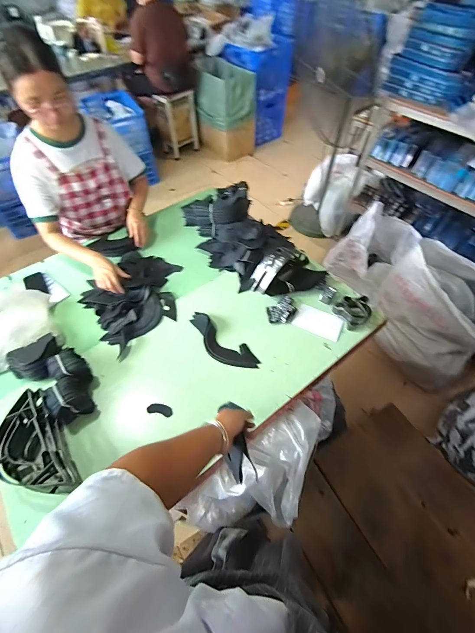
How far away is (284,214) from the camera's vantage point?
2.469m

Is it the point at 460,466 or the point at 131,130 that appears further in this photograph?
the point at 131,130

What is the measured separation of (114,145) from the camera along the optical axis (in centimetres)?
113.0

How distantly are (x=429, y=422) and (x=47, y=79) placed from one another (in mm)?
2032

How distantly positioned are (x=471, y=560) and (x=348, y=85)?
2407 millimetres

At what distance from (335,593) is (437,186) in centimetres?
182.6

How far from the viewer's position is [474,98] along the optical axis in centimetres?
120.8

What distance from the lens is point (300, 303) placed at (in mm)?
1021

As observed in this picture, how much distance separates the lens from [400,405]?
1.500 metres

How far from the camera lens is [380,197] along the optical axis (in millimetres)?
1800

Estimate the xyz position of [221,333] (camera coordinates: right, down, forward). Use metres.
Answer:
(-0.053, 0.057, 0.957)

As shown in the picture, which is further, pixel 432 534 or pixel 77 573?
pixel 432 534

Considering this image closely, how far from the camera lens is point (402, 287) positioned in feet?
4.752

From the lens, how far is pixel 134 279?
1.056 meters

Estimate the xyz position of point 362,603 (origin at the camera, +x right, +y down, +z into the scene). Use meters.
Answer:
(0.482, 1.111, 1.108)

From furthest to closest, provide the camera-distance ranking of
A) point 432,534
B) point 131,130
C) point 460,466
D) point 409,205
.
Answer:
1. point 131,130
2. point 409,205
3. point 460,466
4. point 432,534

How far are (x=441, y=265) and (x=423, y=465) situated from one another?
950 millimetres

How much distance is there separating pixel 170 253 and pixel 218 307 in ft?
1.152

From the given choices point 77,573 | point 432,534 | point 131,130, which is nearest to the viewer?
point 77,573

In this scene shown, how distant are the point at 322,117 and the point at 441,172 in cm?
88.2

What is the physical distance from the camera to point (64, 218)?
44.38 inches

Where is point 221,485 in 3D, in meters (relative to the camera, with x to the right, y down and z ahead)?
(-0.041, 0.428, 0.727)

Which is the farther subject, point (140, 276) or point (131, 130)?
point (131, 130)
